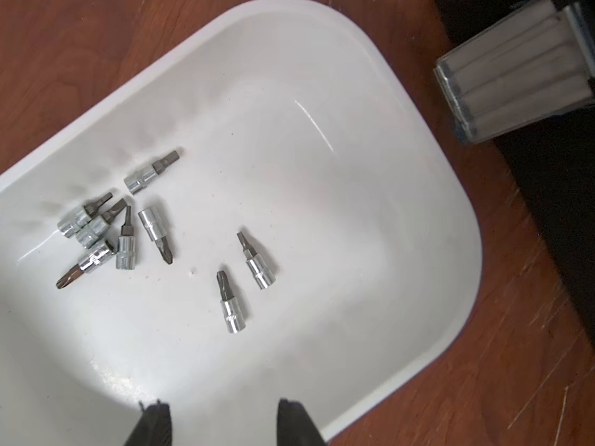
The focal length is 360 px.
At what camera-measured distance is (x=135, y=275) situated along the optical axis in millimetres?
196

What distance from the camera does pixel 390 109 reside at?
0.179 m

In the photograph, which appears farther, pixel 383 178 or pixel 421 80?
pixel 421 80

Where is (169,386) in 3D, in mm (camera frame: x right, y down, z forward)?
(-77, 91, 203)

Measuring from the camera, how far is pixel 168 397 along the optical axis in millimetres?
203

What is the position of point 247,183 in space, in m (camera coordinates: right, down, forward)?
(-0.031, -0.022, 0.210)

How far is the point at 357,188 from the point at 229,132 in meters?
0.082

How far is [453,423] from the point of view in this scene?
0.248 metres

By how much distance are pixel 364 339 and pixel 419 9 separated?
182mm

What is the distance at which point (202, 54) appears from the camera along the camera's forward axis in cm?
15.3

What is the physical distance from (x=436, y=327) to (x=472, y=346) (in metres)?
0.091

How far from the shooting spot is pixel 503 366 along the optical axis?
0.253 metres

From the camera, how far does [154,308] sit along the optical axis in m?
0.199

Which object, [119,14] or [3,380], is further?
[119,14]

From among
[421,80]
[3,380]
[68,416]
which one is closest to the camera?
[3,380]

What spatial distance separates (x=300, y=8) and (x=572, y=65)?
11.1cm

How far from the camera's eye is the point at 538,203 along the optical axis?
23.6 cm

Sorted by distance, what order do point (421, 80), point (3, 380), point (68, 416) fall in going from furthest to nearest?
point (421, 80), point (68, 416), point (3, 380)

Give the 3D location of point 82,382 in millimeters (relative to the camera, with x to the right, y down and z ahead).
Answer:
(-127, 88, 191)

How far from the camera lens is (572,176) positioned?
206 mm

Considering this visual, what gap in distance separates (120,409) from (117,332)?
0.142 feet

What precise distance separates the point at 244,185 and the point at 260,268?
0.046 metres

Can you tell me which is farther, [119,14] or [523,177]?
[523,177]
